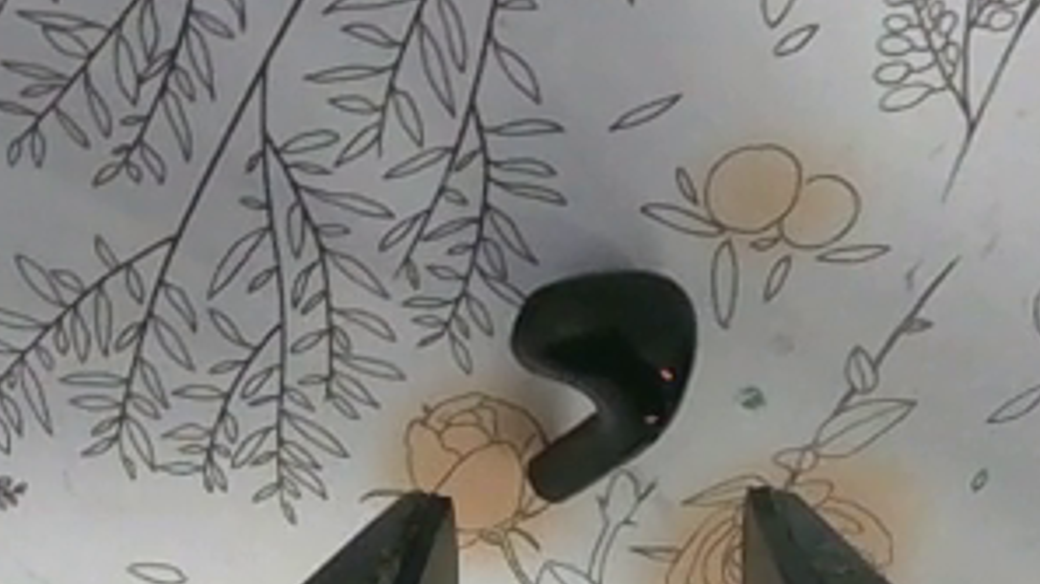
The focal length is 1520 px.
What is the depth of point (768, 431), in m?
0.170
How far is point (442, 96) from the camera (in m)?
0.144
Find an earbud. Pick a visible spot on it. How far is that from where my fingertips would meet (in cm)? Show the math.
Where the fingertips would meet: at (597, 529), depth ≈ 14.9 cm
Earbud: at (607, 323), depth ≈ 14.8 cm
Forward = object depth - fingertip depth = 14.8 - 14.9 = -0.1 cm
Right of the fingertips ≈ 0.1 cm
Down from the fingertips ≈ -2.0 cm
Total distance = √(forward² + right² + down²) = √((-0.1)² + 0.1² + (-2.0)²) = 2.0 cm
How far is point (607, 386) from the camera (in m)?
0.149
